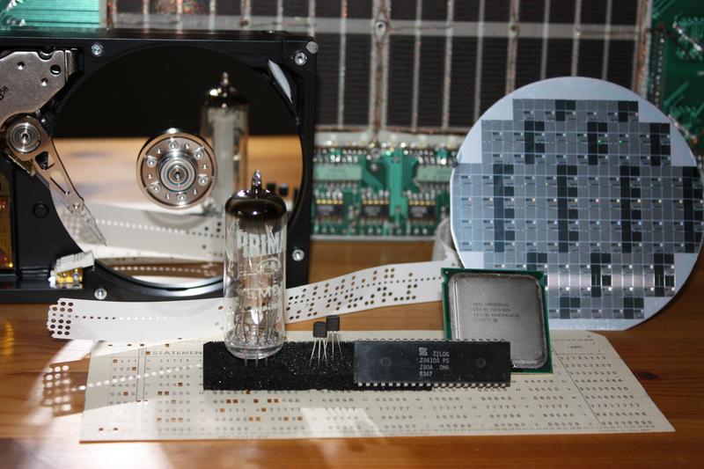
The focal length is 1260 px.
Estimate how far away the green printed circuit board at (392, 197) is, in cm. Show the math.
Edges: (313, 192), (448, 192)
Actual size ≈ 5.9 cm
Apparent size = 448 - 313 = 135 px
Distance = focal length · actual size / apparent size = 1260 · 5.9 / 135 = 55.1 cm
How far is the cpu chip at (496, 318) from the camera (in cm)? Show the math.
Edges: (443, 322), (548, 322)
Actual size ≈ 3.7 cm
Apparent size = 548 - 443 = 105 px
Distance = focal length · actual size / apparent size = 1260 · 3.7 / 105 = 44.4 cm
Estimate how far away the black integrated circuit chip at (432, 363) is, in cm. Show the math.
Edges: (353, 363), (511, 363)
Actual size ≈ 5.2 cm
Apparent size = 511 - 353 = 158 px
Distance = focal length · actual size / apparent size = 1260 · 5.2 / 158 = 41.5 cm
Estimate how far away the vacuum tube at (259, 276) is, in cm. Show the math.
Edges: (255, 171), (254, 359)
Actual size ≈ 6.5 cm
Apparent size = √((255 - 254)² + (359 - 171)²) = 188 px
Distance = focal length · actual size / apparent size = 1260 · 6.5 / 188 = 43.6 cm
